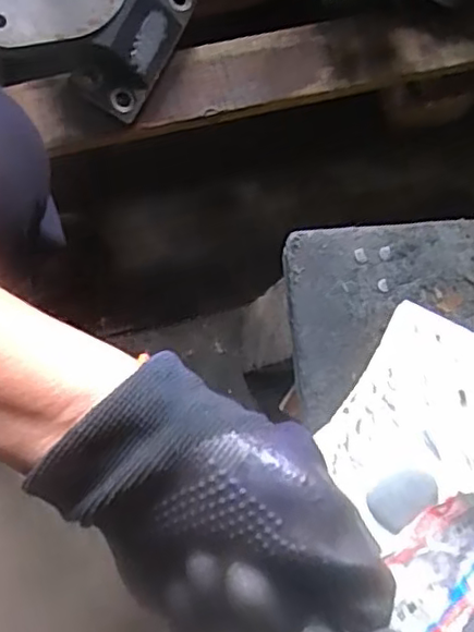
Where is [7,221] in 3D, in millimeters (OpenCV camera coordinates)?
(-106, -43, 305)

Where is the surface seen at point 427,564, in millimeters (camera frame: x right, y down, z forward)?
(68, 89, 258)

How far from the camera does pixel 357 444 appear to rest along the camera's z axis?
35.6 cm

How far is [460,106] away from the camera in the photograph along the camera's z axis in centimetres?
63.7

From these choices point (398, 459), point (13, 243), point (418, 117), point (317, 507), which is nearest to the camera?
point (317, 507)

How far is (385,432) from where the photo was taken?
0.36 metres

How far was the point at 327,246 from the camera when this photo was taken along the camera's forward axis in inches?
14.93

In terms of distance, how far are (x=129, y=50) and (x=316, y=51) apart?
6.43 inches

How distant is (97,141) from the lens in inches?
22.16

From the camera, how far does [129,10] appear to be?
0.51 metres

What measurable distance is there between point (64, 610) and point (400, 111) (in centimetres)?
55.8

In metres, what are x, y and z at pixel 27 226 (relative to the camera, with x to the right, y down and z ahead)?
(-0.098, -0.042, 0.310)

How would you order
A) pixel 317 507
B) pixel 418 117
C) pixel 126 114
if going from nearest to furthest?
pixel 317 507
pixel 126 114
pixel 418 117

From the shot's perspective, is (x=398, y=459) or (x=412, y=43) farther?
(x=412, y=43)

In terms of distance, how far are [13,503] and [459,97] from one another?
0.56m

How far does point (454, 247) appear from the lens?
380 mm

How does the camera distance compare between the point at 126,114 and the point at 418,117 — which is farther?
the point at 418,117

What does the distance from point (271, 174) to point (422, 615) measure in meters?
0.52

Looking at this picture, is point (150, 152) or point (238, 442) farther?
point (150, 152)

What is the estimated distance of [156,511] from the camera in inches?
9.17

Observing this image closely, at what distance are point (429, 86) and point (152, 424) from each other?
0.49m

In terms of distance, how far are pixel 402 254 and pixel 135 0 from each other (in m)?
0.30

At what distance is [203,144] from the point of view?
656mm
